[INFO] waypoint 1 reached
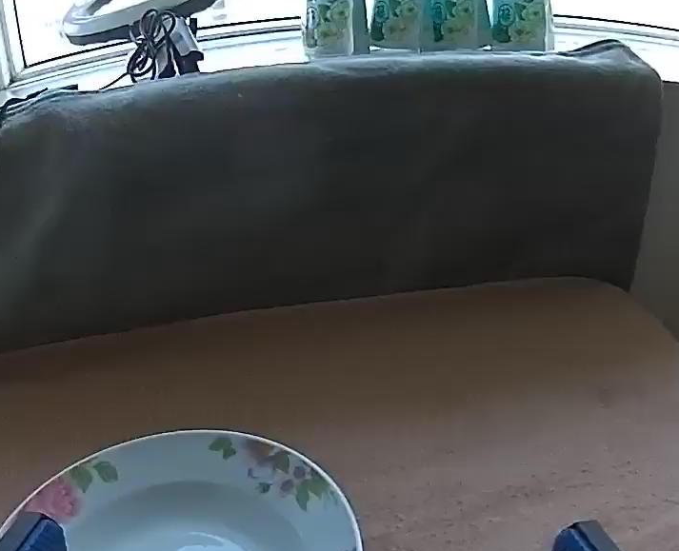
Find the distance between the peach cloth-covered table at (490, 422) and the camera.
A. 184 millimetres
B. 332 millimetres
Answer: B. 332 millimetres
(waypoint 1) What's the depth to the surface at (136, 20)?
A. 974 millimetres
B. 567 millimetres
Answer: B. 567 millimetres
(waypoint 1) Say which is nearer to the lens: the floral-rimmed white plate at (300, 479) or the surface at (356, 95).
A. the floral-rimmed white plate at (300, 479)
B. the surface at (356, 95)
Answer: A. the floral-rimmed white plate at (300, 479)
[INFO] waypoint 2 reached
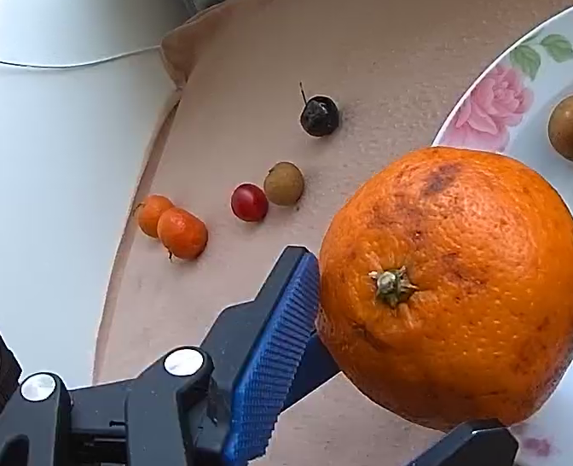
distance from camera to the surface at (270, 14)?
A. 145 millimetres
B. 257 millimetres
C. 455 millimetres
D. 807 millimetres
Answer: C. 455 millimetres
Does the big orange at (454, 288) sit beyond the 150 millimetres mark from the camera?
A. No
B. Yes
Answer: A. No
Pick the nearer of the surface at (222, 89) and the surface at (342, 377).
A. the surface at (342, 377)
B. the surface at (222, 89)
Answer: A. the surface at (342, 377)
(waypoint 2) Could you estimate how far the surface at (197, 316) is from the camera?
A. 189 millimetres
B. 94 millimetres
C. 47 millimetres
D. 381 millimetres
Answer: D. 381 millimetres
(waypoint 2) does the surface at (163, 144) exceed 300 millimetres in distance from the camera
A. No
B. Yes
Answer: B. Yes
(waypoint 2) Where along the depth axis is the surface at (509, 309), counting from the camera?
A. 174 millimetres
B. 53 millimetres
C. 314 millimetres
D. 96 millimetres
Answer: D. 96 millimetres
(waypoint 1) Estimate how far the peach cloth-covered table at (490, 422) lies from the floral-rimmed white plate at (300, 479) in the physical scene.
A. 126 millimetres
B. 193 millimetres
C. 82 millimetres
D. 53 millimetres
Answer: A. 126 millimetres
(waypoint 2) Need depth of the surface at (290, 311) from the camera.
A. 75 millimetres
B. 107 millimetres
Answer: B. 107 millimetres
